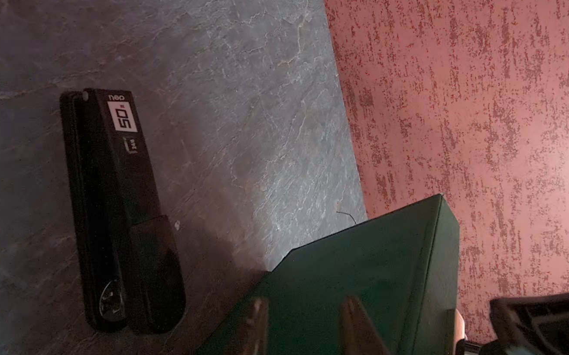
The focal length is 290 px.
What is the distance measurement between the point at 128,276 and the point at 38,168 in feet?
0.268

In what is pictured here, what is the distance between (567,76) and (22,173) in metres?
0.719

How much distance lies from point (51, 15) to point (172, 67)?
8.8 centimetres

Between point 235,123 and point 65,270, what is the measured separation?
0.189 metres

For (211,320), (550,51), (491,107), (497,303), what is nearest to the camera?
(497,303)

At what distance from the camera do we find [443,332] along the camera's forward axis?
0.468 ft

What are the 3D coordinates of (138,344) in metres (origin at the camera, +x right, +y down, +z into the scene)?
(-0.107, 0.115, 0.238)

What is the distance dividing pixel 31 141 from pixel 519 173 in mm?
734

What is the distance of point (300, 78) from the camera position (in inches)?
17.97

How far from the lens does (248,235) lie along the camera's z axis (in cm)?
34.3

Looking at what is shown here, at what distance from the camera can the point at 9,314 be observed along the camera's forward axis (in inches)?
7.00

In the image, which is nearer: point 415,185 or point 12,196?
point 12,196

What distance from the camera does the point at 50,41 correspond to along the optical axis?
7.38 inches

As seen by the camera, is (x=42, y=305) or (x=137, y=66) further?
(x=137, y=66)

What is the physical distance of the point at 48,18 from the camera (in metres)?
0.187

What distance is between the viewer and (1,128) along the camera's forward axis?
171 mm

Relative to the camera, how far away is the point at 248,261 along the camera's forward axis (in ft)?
1.129

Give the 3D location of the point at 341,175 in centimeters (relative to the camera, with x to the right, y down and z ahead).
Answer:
(11.7, -0.5, 58.4)

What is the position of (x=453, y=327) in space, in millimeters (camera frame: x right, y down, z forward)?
(87, 71, 152)

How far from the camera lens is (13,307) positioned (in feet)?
0.587

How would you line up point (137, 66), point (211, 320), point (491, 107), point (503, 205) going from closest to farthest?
1. point (137, 66)
2. point (211, 320)
3. point (491, 107)
4. point (503, 205)

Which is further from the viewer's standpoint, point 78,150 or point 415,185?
point 415,185

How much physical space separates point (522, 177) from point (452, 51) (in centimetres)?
28.1
